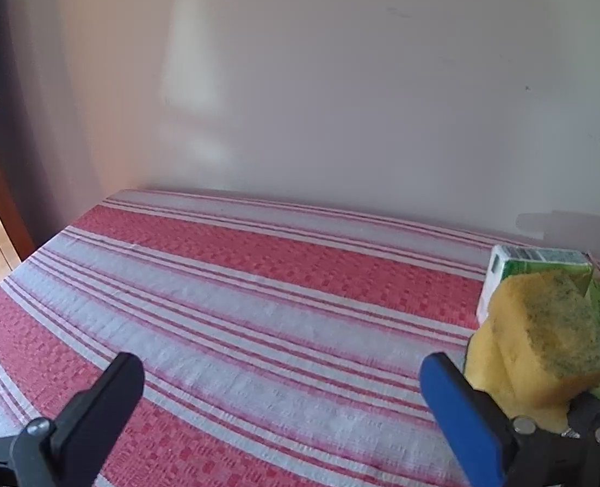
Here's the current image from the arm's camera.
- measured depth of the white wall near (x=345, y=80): 26.5 cm
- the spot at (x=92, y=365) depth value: 18.3 cm
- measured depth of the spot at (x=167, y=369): 18.2 cm
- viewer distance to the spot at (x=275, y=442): 14.5 cm
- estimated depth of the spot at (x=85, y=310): 22.6 cm
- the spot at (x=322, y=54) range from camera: 25.8 cm
